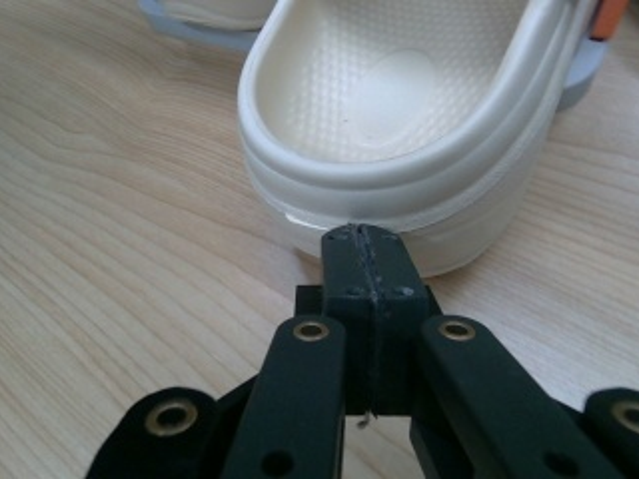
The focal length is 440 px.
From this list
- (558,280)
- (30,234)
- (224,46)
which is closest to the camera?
(558,280)

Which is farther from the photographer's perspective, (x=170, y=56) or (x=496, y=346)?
(x=170, y=56)

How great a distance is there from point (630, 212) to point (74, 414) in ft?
0.67

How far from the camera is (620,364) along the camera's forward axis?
0.12 m

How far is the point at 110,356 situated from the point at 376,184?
0.13m

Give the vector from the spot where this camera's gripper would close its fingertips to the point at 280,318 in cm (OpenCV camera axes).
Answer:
(-2.3, 2.1, 4.1)

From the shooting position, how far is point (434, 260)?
4.47 inches

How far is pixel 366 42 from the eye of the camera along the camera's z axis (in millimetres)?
140

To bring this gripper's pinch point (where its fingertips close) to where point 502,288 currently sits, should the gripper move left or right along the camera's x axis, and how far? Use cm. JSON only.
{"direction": "right", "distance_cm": 5.0}

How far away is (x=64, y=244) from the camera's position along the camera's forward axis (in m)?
0.19

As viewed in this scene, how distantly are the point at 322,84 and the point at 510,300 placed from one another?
0.09 meters

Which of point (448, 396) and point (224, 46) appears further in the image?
point (224, 46)

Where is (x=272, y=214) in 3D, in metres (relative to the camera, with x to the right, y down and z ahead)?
(-0.013, -0.007, 0.120)

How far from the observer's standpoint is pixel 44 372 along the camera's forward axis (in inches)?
6.52

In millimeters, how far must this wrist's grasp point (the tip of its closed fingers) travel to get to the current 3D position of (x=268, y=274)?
58

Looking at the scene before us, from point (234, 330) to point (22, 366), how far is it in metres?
0.09

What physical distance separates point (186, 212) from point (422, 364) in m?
0.14

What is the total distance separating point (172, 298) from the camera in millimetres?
167

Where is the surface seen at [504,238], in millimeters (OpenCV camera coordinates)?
(63, 0, 148)

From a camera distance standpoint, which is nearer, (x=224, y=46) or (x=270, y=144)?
(x=270, y=144)

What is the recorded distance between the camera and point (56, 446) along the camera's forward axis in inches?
5.95

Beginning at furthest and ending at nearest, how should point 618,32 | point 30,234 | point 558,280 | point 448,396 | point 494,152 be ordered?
point 30,234, point 618,32, point 558,280, point 494,152, point 448,396

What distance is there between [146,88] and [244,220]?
10.8 centimetres

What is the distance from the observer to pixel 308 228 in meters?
0.11

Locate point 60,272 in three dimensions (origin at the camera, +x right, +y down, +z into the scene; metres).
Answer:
(-0.111, 0.014, 0.186)

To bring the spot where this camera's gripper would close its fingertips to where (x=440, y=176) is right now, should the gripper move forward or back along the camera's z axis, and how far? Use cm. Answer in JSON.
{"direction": "back", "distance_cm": 2.4}

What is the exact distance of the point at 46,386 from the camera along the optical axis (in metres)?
0.16
